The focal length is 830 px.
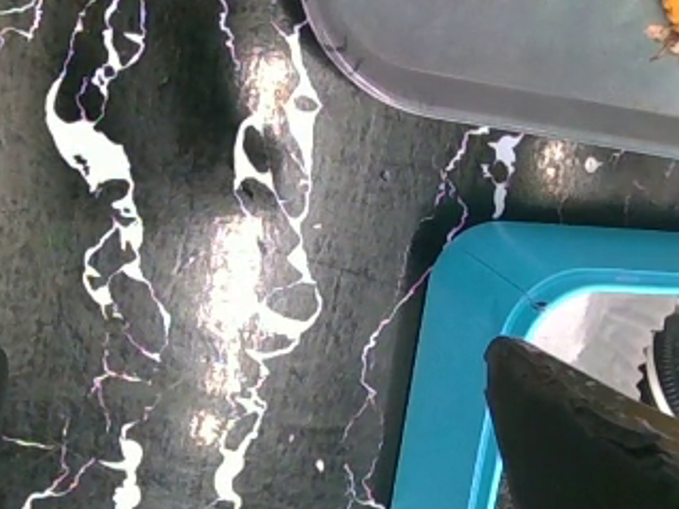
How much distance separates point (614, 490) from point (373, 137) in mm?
164

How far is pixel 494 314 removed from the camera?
0.758ft

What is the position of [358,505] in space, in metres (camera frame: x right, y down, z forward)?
(0.006, 0.087, 0.290)

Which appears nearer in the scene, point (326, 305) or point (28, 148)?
point (28, 148)

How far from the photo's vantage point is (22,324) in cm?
24.0

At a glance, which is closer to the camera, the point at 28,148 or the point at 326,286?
the point at 28,148

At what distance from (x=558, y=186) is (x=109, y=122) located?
14.3 centimetres

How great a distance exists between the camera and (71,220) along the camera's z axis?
0.235 metres

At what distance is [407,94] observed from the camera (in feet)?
0.770

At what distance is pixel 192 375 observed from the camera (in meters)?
0.260

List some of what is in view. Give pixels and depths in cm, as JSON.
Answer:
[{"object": "box", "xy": [450, 427], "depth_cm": 25.0}]

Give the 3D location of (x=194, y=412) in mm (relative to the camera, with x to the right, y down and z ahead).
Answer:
(-46, 50, 263)

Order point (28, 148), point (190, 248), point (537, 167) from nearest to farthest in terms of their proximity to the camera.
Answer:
point (28, 148) < point (190, 248) < point (537, 167)

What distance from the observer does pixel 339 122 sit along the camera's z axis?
9.76 inches

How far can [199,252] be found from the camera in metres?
0.248

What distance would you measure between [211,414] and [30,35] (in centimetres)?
12.8

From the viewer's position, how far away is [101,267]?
0.242 meters

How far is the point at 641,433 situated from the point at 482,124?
5.89 inches
